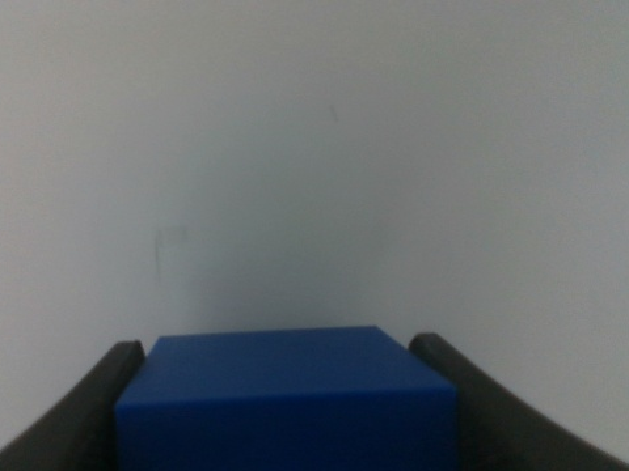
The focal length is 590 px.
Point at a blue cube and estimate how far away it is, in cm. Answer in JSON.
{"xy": [313, 398], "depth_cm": 9.2}
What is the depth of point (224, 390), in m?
0.095
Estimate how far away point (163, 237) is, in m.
0.153
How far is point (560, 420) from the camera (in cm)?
16.6
